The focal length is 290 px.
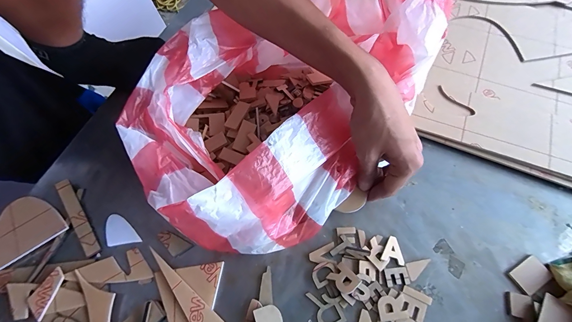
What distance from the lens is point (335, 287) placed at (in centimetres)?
30.7

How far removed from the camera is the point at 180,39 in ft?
1.102

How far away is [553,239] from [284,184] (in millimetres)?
309

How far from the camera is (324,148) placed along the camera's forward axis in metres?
0.296

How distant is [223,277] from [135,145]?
6.72 inches

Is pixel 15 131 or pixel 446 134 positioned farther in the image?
pixel 15 131

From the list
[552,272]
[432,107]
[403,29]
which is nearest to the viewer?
[403,29]

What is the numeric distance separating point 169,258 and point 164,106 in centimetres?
16.8

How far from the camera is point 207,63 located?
33.1 centimetres

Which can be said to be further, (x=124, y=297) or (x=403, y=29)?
(x=124, y=297)

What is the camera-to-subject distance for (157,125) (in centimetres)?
32.0

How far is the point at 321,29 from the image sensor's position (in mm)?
269

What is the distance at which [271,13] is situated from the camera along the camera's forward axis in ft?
0.939

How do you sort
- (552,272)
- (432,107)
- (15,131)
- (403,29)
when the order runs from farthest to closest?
(15,131) → (432,107) → (552,272) → (403,29)

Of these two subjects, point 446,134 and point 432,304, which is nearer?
point 432,304

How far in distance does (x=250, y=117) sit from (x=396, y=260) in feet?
0.785

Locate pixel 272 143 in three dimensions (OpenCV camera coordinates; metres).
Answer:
(-0.013, -0.016, 0.272)

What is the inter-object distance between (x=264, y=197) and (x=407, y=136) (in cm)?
14.4

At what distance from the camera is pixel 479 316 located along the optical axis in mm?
295

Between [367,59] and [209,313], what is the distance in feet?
0.965

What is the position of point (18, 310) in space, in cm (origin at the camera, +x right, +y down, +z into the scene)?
(-28.0, 15.6, 30.3)

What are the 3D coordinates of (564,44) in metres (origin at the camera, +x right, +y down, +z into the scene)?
(0.409, -0.170, 0.424)

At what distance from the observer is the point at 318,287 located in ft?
1.000
